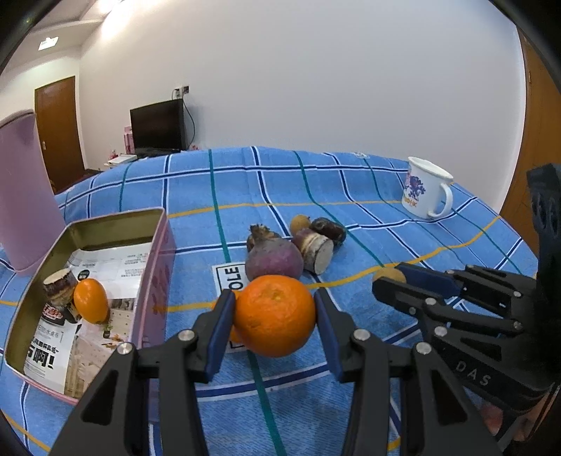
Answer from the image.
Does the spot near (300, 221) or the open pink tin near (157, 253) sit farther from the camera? spot near (300, 221)
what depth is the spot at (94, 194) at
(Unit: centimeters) 26.4
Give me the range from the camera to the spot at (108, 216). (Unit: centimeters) 19.0
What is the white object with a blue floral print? a mug
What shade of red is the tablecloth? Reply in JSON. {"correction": "the tablecloth is not red", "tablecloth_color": "blue"}
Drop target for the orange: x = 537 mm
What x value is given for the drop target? The drop target's x value is 537 mm.
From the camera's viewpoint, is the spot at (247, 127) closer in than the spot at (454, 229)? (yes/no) no
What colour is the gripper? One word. Black
